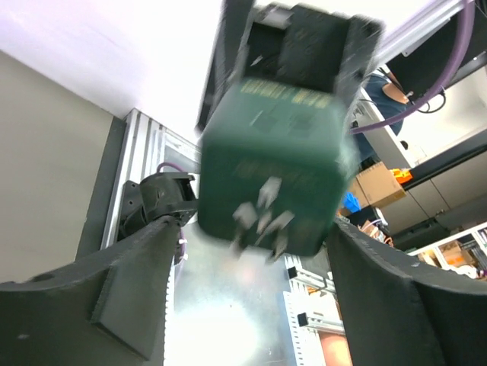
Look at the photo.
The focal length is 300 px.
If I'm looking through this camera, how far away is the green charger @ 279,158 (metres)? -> ~0.104 metres
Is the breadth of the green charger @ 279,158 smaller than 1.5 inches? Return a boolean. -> False
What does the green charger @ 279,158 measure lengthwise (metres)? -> ~0.078 metres
